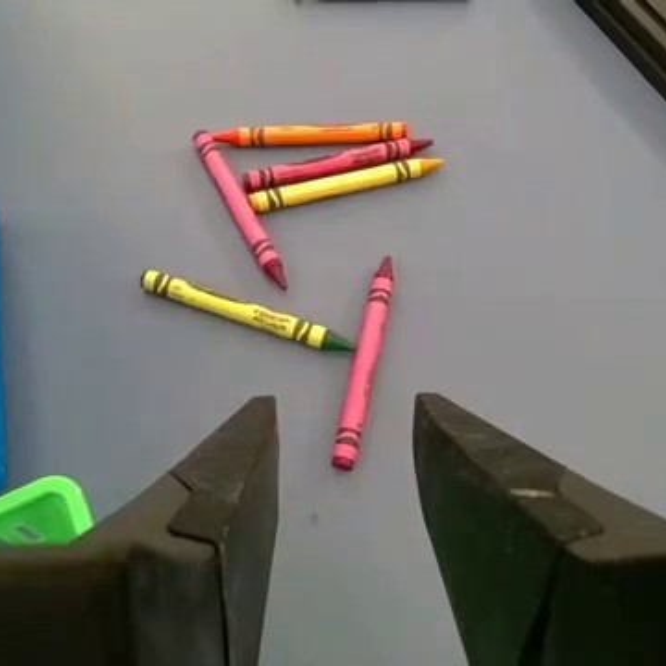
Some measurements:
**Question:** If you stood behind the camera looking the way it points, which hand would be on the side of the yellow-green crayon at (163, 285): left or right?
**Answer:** left

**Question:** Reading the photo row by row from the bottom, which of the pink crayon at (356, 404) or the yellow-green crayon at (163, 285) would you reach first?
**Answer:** the pink crayon

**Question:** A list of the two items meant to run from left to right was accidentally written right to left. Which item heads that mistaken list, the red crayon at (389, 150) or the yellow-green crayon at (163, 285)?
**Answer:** the red crayon

